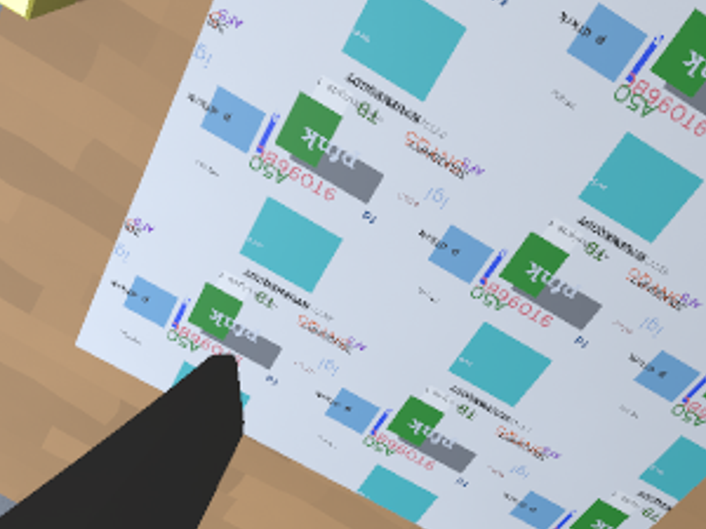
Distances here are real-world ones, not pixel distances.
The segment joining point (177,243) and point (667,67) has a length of 16.2 centimetres.
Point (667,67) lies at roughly 19.4 centimetres from the camera.
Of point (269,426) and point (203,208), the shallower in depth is point (203,208).
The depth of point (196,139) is 24.8 centimetres.
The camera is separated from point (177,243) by 27.0 centimetres.
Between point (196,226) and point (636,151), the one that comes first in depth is point (636,151).
